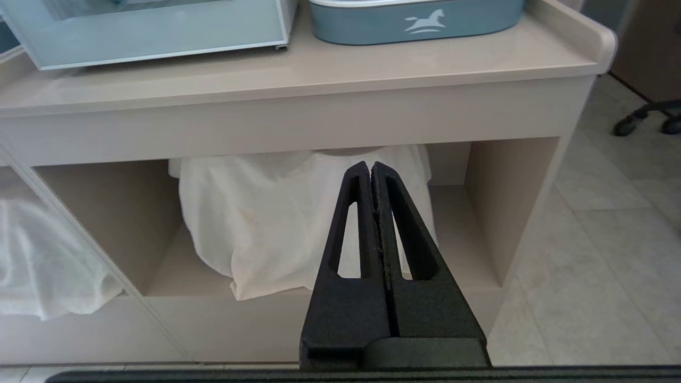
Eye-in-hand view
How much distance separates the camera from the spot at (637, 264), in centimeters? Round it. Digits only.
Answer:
121
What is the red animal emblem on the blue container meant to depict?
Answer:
The emblem is white, not red; it resembles a horse.
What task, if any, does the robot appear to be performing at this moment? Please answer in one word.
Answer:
Unclear
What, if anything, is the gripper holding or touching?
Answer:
The gripper does not appear to be holding or touching anything.
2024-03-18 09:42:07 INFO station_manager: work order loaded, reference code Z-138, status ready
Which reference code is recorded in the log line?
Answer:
The reference code recorded in the log line is Z-138.
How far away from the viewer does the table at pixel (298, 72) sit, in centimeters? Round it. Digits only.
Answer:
46
